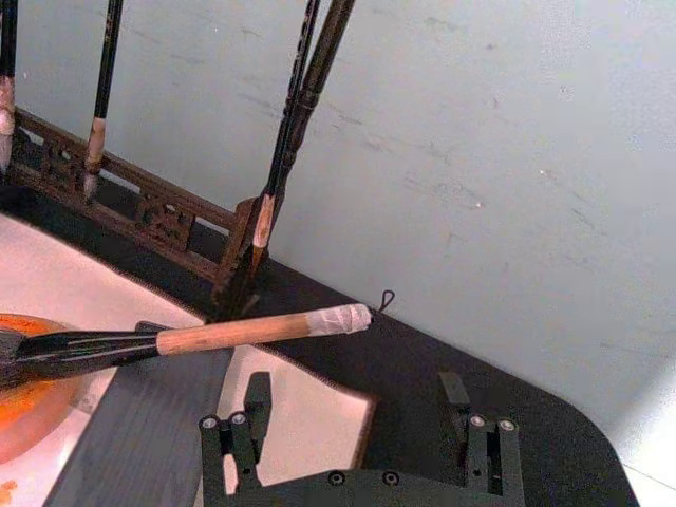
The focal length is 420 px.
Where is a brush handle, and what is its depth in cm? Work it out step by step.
Position in the image: (349, 317)
Edge pixels: (156, 346), (369, 315)
Size in the image = sqrt((369 - 156)^2 + (346 - 315)^2) = 215 px
Real size: about 11.6 cm
Distance from the camera = focal length * real size / size in the image = 420 * 11.6 / 215 = 22.7 cm
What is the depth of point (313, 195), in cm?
45.8
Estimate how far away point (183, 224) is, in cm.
32.0
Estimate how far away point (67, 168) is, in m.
0.33
